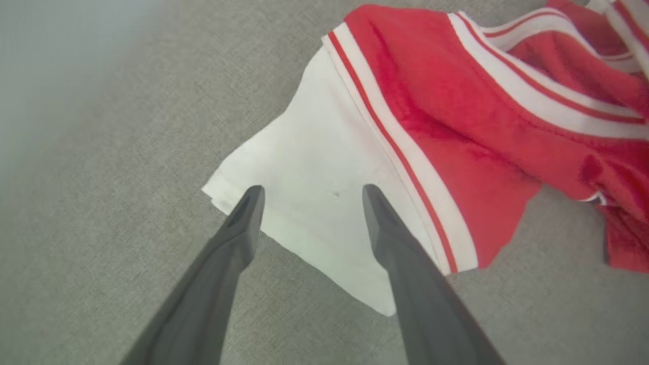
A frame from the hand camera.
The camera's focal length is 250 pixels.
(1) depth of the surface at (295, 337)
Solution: 14.8 cm.
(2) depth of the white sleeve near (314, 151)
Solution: 15.4 cm.
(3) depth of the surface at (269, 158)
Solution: 15.8 cm.
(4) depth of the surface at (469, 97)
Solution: 12.5 cm.
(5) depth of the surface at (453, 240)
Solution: 13.3 cm.
